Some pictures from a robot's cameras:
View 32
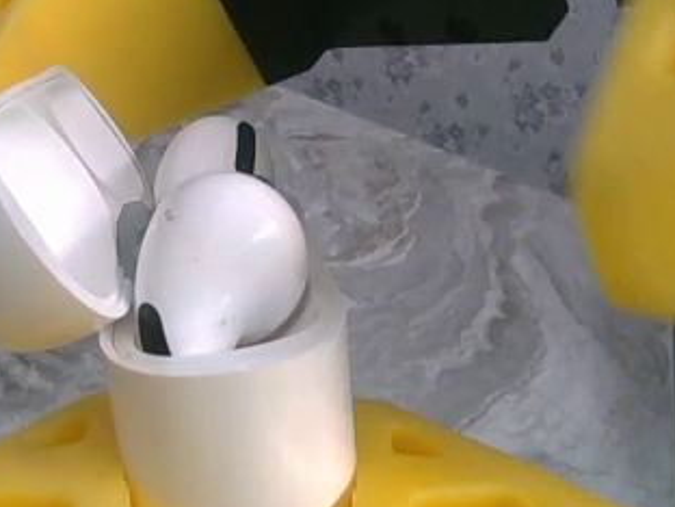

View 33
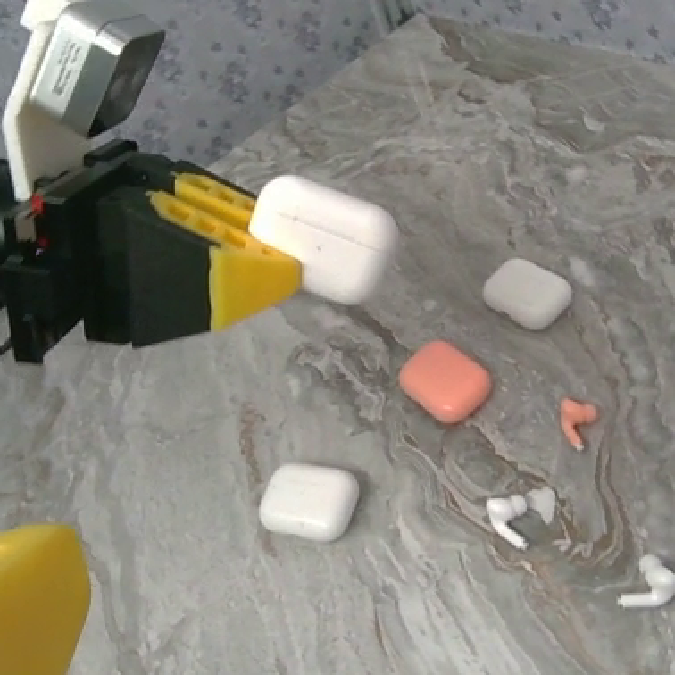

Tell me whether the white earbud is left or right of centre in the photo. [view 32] Left
